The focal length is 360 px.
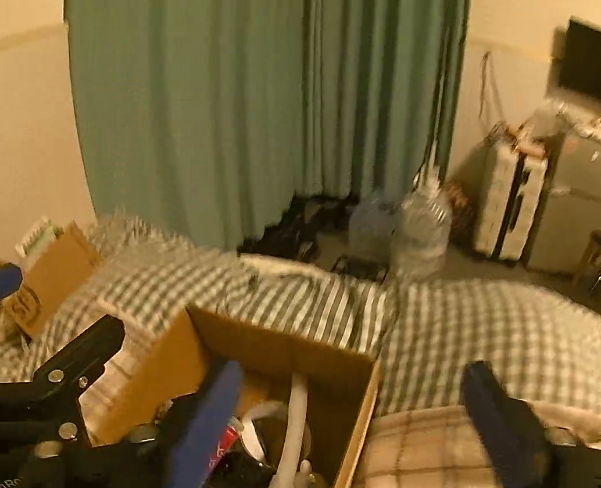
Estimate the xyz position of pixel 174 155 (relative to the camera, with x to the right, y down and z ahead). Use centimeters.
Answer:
(-43.5, -30.1, 115.2)

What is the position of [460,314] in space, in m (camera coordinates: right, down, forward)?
(0.187, 0.082, 0.386)

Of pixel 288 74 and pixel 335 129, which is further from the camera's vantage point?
pixel 335 129

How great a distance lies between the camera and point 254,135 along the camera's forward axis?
1.659m

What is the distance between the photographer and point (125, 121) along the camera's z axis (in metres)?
0.924

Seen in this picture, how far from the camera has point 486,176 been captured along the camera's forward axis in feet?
5.442

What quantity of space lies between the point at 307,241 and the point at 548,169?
1337mm

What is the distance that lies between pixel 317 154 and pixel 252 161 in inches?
27.75

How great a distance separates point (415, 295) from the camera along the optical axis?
0.468 m

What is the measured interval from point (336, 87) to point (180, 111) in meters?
1.233

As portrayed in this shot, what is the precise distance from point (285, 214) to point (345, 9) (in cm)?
132.2

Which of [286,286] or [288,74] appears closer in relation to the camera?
[286,286]

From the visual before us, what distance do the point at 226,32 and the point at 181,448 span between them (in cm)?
149.9

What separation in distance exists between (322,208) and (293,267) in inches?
62.20

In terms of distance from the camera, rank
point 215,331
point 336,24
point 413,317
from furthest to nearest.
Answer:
point 336,24
point 413,317
point 215,331

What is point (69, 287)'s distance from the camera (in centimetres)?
51.9

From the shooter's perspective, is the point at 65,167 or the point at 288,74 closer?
the point at 65,167

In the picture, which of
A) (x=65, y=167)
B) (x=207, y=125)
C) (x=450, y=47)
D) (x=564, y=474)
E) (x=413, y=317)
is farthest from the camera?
(x=450, y=47)

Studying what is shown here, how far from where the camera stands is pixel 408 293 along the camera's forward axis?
47.5 centimetres

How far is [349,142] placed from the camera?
2224mm

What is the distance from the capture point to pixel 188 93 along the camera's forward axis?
114.3 cm

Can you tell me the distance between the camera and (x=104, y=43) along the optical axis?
2.456 ft

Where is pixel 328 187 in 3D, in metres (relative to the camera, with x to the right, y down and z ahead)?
(0.183, -0.386, 2.423)
